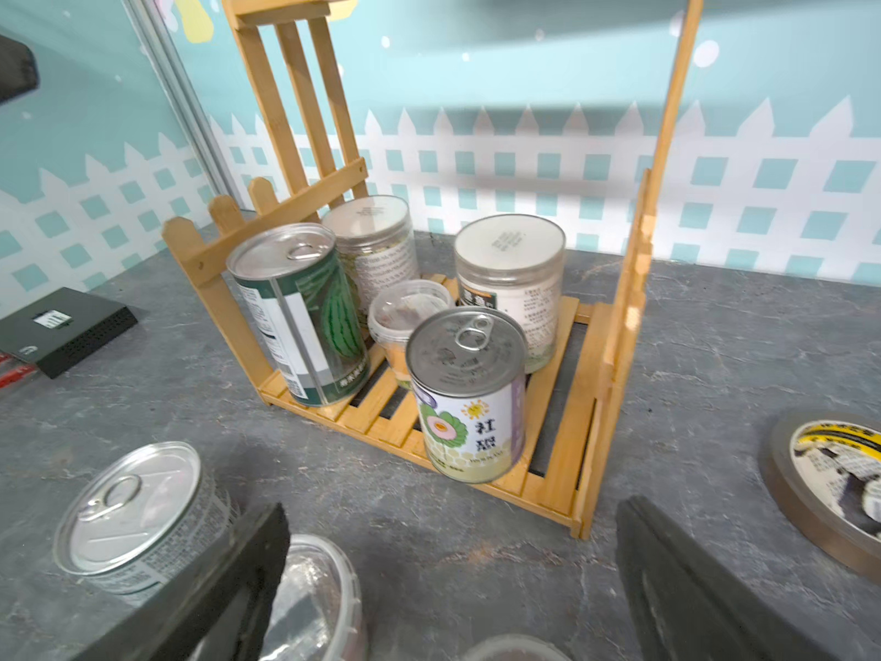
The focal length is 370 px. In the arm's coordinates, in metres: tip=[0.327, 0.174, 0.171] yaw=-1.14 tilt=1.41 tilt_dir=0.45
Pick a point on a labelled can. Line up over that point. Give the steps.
Labelled can: pixel (467, 395)
Going straight down, the gripper lands: below the picture
Offset right in the picture ≈ 0.002 m
Offset up in the picture ≈ 0.093 m
Picture right, in the arm's axes = (cos(yaw), sin(yaw)) = (cos(-1.14), sin(-1.14)) = (0.418, -0.909)
Picture up, in the arm's axes = (-sin(yaw), cos(yaw)) = (0.909, 0.418)
Move = offset right × picture right + offset up × picture up = 0.002 × (0.418, -0.909) + 0.093 × (0.909, 0.418) = (0.085, 0.037) m
New position = tip + move = (0.327, 0.174) + (0.085, 0.037) = (0.412, 0.211) m
Distance to move = √(0.085² + 0.037²) = 0.093 m
Lined up already (within 0.02 m)? 0.093 ≥ 0.02, so no
